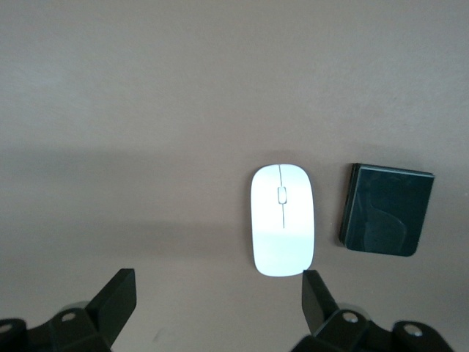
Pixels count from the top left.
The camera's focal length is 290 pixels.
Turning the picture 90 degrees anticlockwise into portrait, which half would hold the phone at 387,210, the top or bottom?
Top.
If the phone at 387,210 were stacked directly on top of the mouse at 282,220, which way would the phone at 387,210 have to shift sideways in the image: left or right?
Left.
